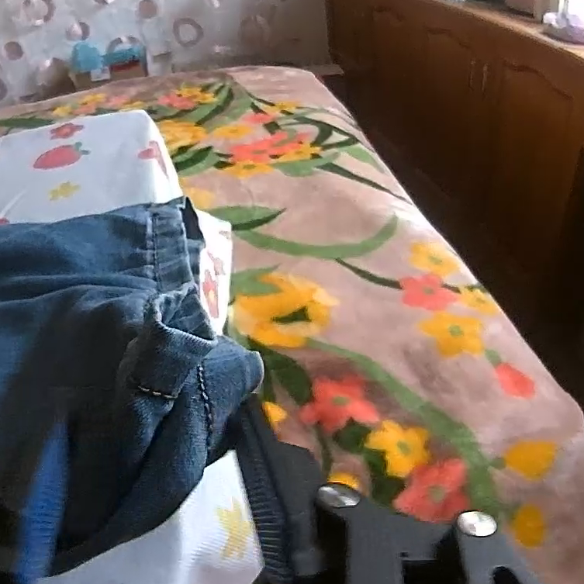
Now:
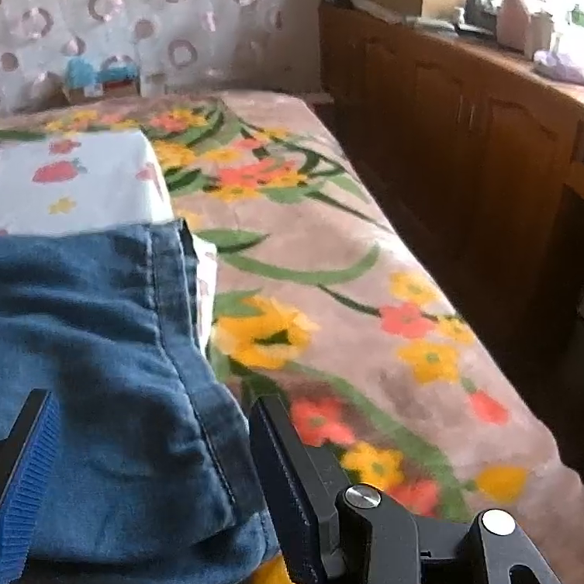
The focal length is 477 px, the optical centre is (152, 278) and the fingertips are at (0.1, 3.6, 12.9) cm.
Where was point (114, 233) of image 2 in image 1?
[112, 215]
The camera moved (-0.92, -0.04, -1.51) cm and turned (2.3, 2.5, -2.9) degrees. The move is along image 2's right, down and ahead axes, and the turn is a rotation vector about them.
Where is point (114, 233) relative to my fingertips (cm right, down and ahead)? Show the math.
In image 1: (112, 215)
Lens distortion: small
Without the rotation = (112, 215) rotated by (-2.3, -2.5, 2.9) degrees = (94, 232)
Disparity in x = 94 − 114 = -20 px
Pixels from centre = 94 − 152 = -58 px
Depth = (focal length × move right − pixels from centre × move ahead) ÷ disparity = (477 × (-0.92) − (-58) × (-1.51)) ÷ (-20) = (-438.84 − 87.58) ÷ (-20) = -526.42 ÷ (-20) = 26.3 cm
Right of the camera = (x − centre x) × depth ÷ focal length = (114 − 152) × 26.3 ÷ 477 = -2.1 cm
Down from the camera = (y − centre y) × depth ÷ focal length = (233 − 278) × 26.3 ÷ 477 = -2.5 cm
Offset = (right, down, depth) − fingertips = (-2.1, -2.5, 26.3) − (0.1, 3.6, 12.9) = (-2.2, -6.1, 13.4) cm
Between the fingers? no
